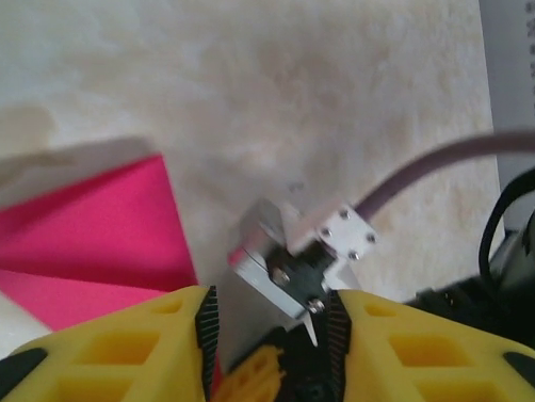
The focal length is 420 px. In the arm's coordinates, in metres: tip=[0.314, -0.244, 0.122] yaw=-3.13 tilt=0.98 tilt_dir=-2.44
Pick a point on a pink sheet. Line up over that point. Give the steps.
Pink sheet: at (94, 247)
Going straight down, the gripper lands at: (72, 259)
Offset right in the image ≈ 0.008 m
Offset up in the image ≈ 0.004 m
Image right, in the arm's axes = (cos(yaw), sin(yaw)) = (cos(-3.13), sin(-3.13)) = (-1.000, -0.012)
Image up, in the arm's axes = (-sin(yaw), cos(yaw)) = (0.012, -1.000)
Move = offset right × image right + offset up × image up = 0.008 × (-1.000, -0.012) + 0.004 × (0.012, -1.000) = (-0.008, -0.004) m
Goal = tip + move = (0.314, -0.244) + (-0.008, -0.004) = (0.306, -0.248) m
Length of the move = √((-0.008)² + (-0.004)²) = 0.009 m
Lined up before the move (within 0.02 m)? 0.009 < 0.02, so yes
